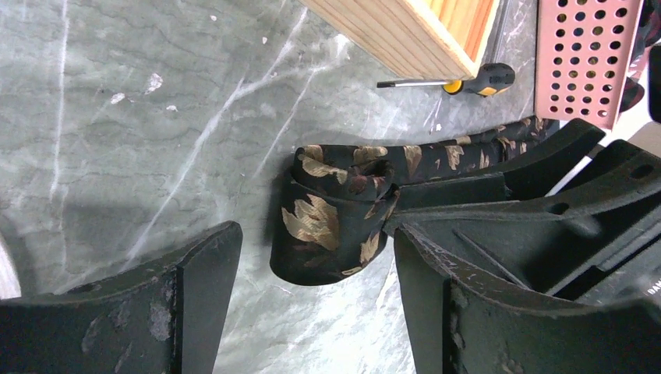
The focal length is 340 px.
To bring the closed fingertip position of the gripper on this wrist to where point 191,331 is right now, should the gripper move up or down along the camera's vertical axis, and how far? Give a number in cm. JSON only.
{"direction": "down", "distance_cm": 2.4}

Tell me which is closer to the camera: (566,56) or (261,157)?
(261,157)

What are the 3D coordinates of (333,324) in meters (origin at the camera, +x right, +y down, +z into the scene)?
(0.002, 0.091, 0.225)

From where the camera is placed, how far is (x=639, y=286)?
15.3 cm

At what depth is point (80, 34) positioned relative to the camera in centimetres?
9.9

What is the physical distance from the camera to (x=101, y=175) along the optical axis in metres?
0.112

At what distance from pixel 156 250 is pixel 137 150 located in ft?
0.130

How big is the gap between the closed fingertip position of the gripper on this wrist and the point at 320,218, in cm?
0.6

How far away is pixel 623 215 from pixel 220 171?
174mm

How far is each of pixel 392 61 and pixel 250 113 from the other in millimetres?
89

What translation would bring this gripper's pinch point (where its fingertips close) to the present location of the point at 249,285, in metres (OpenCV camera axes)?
(-0.034, 0.031, 0.018)

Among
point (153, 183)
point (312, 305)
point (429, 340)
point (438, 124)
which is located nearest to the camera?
point (429, 340)

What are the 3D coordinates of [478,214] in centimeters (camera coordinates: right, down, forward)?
(7.3, 1.2, 16.3)

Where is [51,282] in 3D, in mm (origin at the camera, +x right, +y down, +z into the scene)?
(-91, 31, 109)

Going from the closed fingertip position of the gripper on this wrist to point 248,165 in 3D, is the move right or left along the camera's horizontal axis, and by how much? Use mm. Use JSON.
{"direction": "left", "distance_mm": 30}

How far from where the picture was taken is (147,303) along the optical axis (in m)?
0.074

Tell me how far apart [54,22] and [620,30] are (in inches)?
16.92

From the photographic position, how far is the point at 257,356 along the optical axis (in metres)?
0.182

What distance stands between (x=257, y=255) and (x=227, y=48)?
0.310ft

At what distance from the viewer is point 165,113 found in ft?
0.398

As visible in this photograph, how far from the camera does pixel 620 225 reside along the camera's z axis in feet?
0.471

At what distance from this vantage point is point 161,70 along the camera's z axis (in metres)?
0.117

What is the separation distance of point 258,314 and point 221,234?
72 mm

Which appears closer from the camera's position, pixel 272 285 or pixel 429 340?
pixel 429 340

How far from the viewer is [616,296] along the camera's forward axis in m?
0.155

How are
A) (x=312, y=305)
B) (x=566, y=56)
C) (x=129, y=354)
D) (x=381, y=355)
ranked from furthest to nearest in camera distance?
(x=566, y=56) → (x=381, y=355) → (x=312, y=305) → (x=129, y=354)

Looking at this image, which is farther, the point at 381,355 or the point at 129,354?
the point at 381,355
